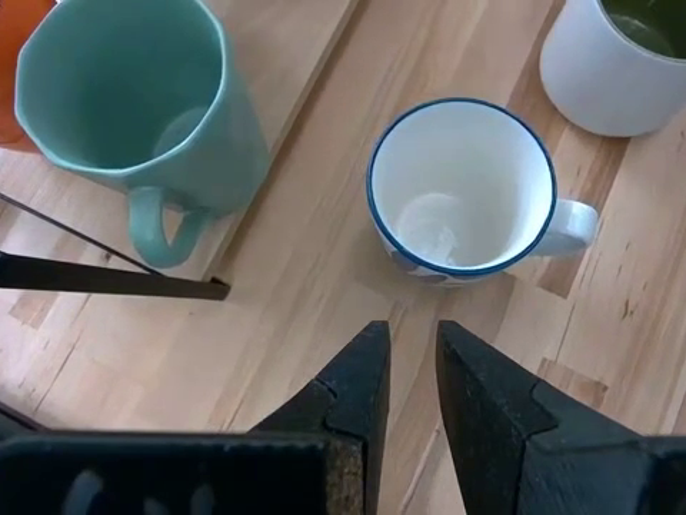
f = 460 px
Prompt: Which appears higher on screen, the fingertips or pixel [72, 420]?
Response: In the camera image, the fingertips appear higher than pixel [72, 420].

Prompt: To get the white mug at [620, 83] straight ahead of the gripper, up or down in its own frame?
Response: You'd move up.

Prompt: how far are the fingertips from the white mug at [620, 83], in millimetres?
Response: About 229 mm from the white mug at [620, 83].

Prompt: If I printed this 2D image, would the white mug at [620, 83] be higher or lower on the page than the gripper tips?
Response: In the 2D image, the white mug at [620, 83] appears higher than the gripper tips.

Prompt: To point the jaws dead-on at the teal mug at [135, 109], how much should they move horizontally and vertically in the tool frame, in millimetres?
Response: It's 138 mm to the left and 48 mm up in the gripper's frame.

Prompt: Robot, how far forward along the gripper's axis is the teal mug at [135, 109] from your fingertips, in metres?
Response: 0.160 m ahead.

